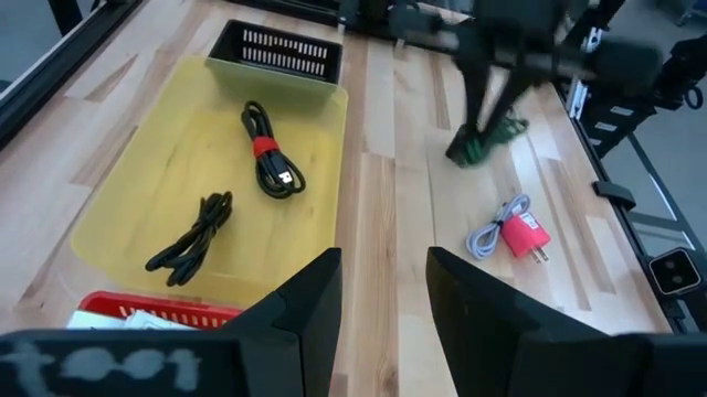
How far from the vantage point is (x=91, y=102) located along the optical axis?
0.41 meters

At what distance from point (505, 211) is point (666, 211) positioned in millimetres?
2104

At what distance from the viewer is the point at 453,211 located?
0.43 metres

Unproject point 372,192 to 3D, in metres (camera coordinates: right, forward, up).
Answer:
(0.020, 0.419, 0.011)

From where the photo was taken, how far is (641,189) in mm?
1982

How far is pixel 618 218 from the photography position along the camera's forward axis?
487 mm

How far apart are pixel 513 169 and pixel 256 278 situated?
374 mm

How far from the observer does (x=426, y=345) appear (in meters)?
0.33

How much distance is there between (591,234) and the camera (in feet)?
1.50

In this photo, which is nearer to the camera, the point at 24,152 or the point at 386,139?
the point at 24,152

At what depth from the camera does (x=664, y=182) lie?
203.1 cm

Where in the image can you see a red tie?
(263,146)

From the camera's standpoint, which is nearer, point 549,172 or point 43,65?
point 43,65

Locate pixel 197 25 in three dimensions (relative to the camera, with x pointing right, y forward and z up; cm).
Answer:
(-24.1, 53.9, 26.8)

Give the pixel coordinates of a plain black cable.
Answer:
(193, 234)

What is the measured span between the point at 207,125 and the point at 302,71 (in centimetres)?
16.6

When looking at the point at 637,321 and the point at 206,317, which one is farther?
the point at 637,321

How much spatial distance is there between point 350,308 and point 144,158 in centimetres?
24.3

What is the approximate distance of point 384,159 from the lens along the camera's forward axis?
0.46 metres
